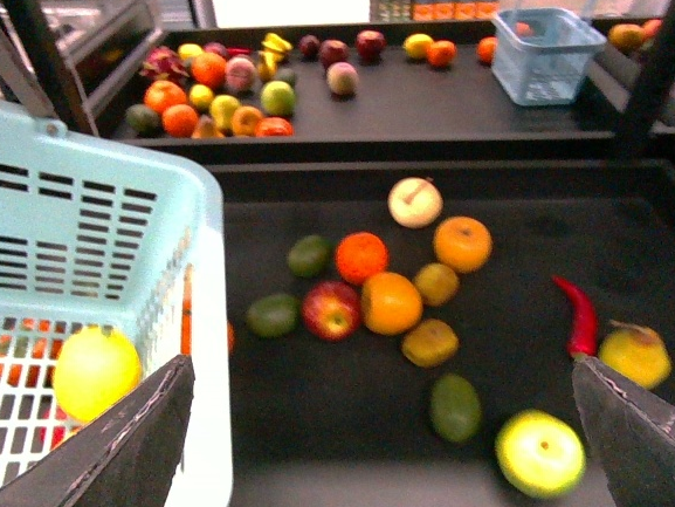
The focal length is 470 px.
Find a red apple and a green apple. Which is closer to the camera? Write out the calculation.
Red apple: pixel (331, 309), depth ≈ 65.2 cm
Green apple: pixel (539, 452), depth ≈ 48.5 cm
Depths: 48.5 < 65.2
Closer: green apple
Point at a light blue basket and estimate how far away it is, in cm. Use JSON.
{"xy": [109, 241], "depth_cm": 40.6}
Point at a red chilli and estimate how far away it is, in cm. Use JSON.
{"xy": [578, 316], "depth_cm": 67.5}
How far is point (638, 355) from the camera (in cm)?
57.7
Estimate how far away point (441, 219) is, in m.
0.892
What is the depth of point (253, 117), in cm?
107.9
